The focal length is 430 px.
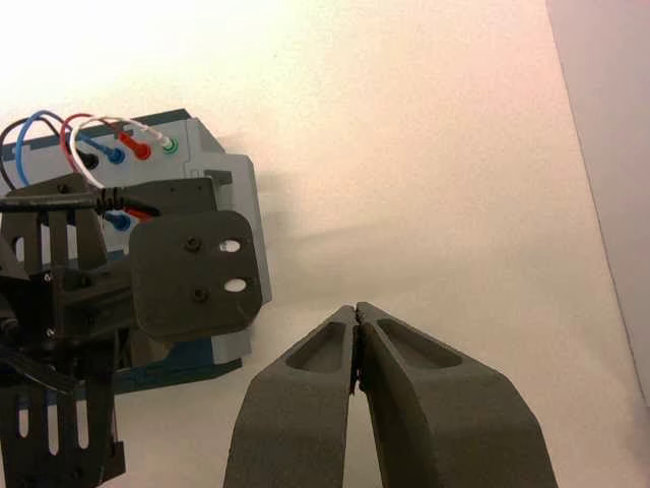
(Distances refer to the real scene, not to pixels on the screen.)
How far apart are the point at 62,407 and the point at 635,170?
42.0cm

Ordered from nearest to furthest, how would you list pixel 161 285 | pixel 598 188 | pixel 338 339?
pixel 338 339 → pixel 161 285 → pixel 598 188

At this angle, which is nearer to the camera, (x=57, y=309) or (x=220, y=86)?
(x=57, y=309)

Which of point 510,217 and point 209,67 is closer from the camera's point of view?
point 510,217

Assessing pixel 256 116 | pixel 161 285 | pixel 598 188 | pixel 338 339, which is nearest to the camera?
pixel 338 339

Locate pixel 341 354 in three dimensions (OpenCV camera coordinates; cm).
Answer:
(0.4, 2.5, 9.7)

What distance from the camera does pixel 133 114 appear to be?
46.2cm

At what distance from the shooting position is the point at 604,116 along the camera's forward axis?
372 mm

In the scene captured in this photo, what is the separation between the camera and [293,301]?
41.4cm

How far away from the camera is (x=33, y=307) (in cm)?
17.0

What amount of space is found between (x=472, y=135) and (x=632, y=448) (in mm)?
315

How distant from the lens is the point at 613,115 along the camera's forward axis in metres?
0.360

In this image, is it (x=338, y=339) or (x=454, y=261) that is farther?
(x=454, y=261)

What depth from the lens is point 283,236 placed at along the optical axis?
0.426 m

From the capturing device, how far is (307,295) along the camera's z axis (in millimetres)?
414

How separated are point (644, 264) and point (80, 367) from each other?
40.5 cm

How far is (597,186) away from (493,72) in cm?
15.1

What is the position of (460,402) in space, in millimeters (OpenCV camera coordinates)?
(24, 28, 76)

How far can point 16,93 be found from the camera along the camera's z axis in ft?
1.570

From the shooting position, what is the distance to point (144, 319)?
0.504 ft

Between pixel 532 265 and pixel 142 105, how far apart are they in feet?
1.408

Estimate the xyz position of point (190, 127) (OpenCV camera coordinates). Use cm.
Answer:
(-11.1, -9.6, 35.8)

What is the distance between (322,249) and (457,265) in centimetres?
12.9
